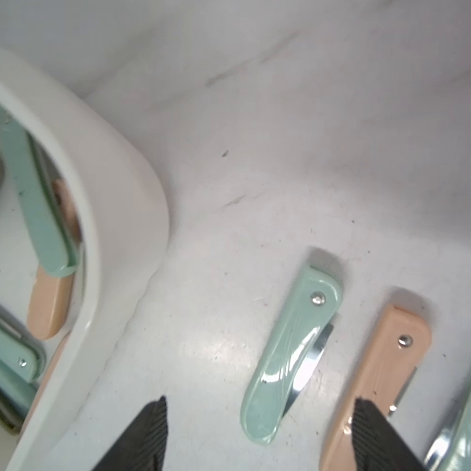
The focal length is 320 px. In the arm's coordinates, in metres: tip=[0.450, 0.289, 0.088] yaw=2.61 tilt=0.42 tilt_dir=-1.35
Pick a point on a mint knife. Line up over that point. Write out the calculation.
Mint knife: pixel (287, 347)
Where the gripper would land: (297, 331)
Error right in the image ≈ -0.005 m
Error up in the image ≈ -0.009 m
Image right, in the arm's axes = (cos(yaw), sin(yaw)) = (cos(2.61), sin(2.61)) = (-0.862, 0.507)
Image up, in the arm's axes = (-sin(yaw), cos(yaw)) = (-0.507, -0.862)
Move = error right × image right + error up × image up = -0.005 × (-0.862, 0.507) + (-0.009) × (-0.507, -0.862) = (0.009, 0.005) m
New position = tip + move = (0.450, 0.289) + (0.009, 0.005) = (0.459, 0.294) m
Length of the move = √(0.009² + 0.005²) = 0.010 m
Lined up to begin with (within 0.02 m)? 0.010 < 0.02, so yes
